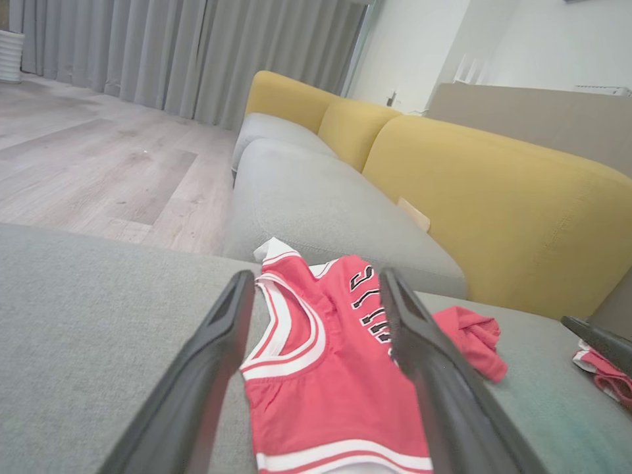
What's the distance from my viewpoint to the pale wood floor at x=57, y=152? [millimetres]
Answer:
1509 mm.
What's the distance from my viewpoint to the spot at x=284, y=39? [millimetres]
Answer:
3322 mm.
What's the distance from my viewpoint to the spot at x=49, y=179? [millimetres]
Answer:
1245 mm.
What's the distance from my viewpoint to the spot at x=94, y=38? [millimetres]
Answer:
2994 mm.
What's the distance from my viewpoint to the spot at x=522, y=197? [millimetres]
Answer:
757 mm.
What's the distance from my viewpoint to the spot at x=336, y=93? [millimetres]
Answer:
3629 mm.
